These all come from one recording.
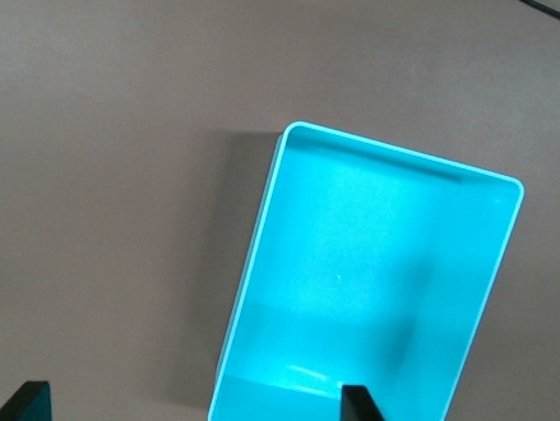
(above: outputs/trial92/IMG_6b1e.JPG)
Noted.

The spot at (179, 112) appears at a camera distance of fifty-four centimetres.
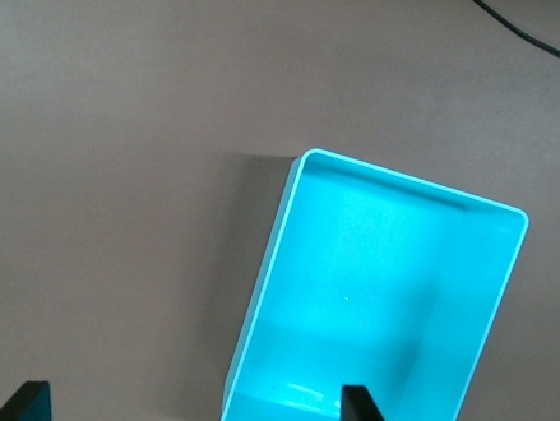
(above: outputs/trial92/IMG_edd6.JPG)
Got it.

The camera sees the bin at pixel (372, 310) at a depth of sixty-two centimetres.
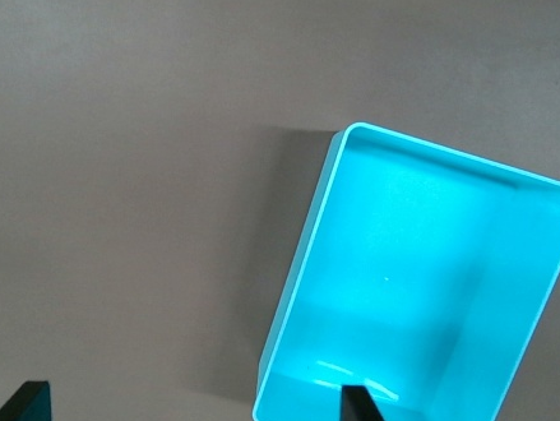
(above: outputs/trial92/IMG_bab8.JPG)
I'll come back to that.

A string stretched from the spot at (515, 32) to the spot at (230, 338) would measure forty-seven centimetres.
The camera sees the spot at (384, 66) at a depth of fifty-five centimetres.
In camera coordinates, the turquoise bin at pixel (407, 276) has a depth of sixty centimetres.
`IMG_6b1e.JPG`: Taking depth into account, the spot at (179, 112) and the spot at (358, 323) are thirty-three centimetres apart.
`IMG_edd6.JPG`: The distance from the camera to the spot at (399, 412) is sixty-three centimetres.
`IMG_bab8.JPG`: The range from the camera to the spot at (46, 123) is fifty-three centimetres.
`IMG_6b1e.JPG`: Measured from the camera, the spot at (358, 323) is sixty-one centimetres away.
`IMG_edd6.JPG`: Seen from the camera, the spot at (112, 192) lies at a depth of fifty-five centimetres.
